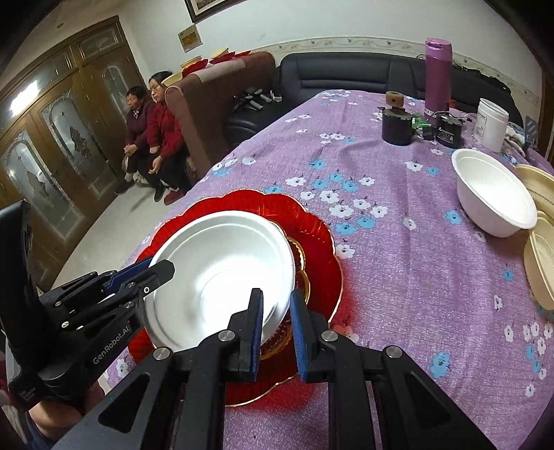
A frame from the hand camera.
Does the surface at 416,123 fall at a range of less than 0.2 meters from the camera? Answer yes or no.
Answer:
No.
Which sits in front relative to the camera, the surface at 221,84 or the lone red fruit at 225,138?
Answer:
Not in view.
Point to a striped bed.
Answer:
No striped bed in view.
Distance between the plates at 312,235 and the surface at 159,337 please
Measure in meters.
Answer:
0.152
